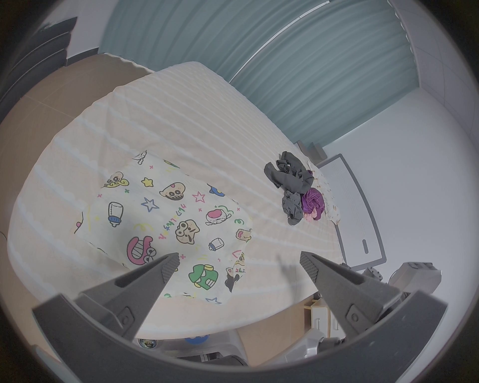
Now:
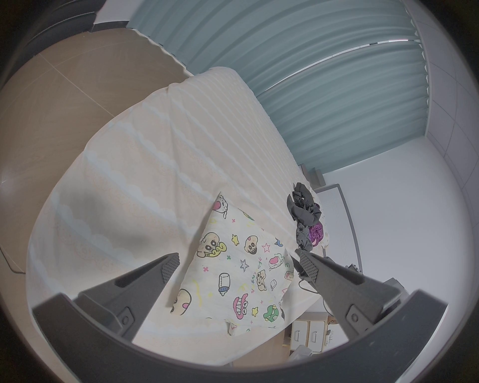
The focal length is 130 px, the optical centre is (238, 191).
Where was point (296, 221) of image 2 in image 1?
[281, 189]
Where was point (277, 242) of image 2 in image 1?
[212, 190]
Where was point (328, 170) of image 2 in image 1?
[327, 142]
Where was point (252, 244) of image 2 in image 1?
[177, 191]
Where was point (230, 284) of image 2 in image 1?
[126, 219]
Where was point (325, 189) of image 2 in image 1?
[327, 162]
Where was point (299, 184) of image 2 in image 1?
[284, 152]
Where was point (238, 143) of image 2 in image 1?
[185, 114]
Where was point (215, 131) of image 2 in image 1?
[155, 106]
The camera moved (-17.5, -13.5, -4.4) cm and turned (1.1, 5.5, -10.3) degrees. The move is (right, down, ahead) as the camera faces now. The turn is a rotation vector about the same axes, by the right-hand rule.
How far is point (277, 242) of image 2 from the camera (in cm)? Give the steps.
Same point in image 1: (212, 190)
Lens distortion: small
Corrected for the turn = (212, 190) rotated by (-1.1, -5.5, 10.3) degrees = (199, 187)
Disparity in x = 199 - 277 = -78 px
Pixels from centre = 199 - 238 = -39 px
Depth = (focal length * move right - pixels from centre * move ahead) / disparity = (130 * (-17.5) - (-39) * (-4.4)) / (-78) = (-2275 - 171.6) / (-78) = -2446.6 / (-78) = 31.4 cm
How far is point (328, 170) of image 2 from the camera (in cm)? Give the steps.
Same point in image 1: (327, 142)
Lens distortion: too large to triangulate
Depth: about 191.6 cm
